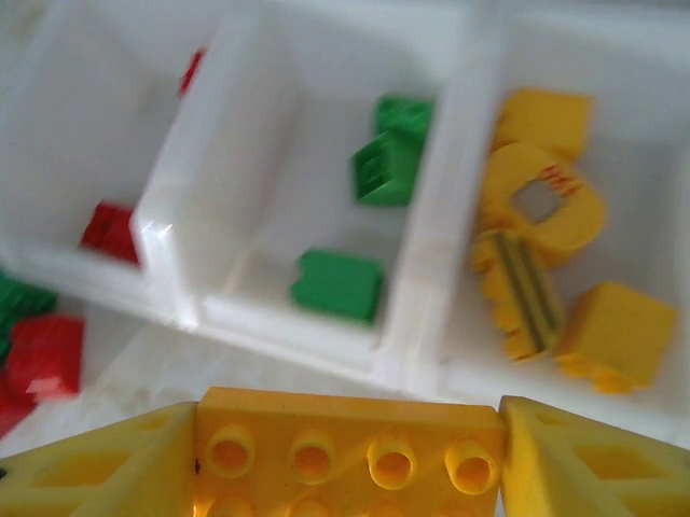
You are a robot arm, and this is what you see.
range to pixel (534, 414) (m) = 0.082
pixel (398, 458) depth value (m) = 0.085
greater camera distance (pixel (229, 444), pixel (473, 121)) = pixel (473, 121)
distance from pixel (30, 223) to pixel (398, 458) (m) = 0.263
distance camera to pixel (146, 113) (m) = 0.307
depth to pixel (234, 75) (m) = 0.205
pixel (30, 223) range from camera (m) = 0.248
